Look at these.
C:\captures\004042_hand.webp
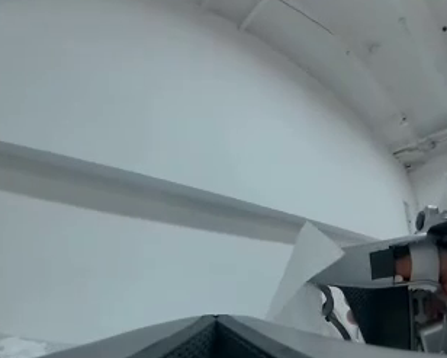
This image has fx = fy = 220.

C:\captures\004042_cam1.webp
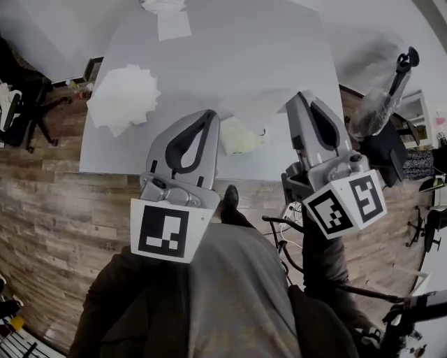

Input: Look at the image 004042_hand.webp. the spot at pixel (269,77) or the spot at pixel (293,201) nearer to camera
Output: the spot at pixel (293,201)
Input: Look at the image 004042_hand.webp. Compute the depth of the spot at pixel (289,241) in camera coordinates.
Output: approx. 4.6 ft
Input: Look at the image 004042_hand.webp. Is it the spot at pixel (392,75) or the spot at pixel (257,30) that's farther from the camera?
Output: the spot at pixel (392,75)
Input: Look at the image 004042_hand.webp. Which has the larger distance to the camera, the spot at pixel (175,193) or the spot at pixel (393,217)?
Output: the spot at pixel (393,217)
